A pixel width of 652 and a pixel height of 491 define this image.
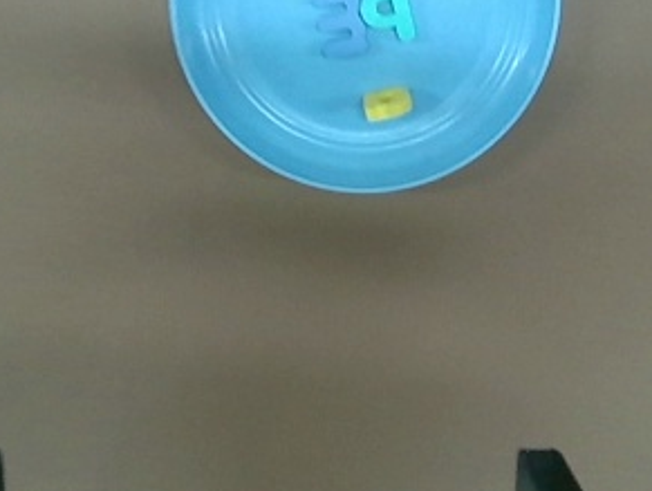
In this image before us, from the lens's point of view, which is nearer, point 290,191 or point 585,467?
point 290,191

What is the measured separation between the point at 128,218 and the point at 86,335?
3.17 inches

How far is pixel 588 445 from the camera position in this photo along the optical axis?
1.806ft

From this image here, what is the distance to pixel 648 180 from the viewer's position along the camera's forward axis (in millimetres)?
486

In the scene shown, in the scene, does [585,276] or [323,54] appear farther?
[585,276]

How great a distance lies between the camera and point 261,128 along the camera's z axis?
1.520ft

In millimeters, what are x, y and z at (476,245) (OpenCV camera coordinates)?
(86, -1, 503)

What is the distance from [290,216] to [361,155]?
5.9cm

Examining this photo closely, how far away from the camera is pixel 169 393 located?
543 millimetres

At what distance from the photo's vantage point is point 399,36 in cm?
45.2

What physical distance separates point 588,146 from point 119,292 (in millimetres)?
282

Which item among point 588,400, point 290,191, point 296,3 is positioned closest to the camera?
point 296,3

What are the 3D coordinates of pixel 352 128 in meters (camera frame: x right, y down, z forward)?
(0.015, -0.064, 0.470)

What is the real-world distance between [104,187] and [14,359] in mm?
127

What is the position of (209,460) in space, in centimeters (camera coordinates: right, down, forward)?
(-7.3, 13.2, 56.0)

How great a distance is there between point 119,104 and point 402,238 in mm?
176

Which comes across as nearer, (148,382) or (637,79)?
(637,79)

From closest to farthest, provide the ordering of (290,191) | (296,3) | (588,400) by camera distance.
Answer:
(296,3) < (290,191) < (588,400)

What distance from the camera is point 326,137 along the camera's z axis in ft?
1.539

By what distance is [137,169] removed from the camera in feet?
1.607

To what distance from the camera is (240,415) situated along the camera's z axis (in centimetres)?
54.8

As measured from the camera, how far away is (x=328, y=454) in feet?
1.824

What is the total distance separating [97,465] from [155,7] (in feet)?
0.952
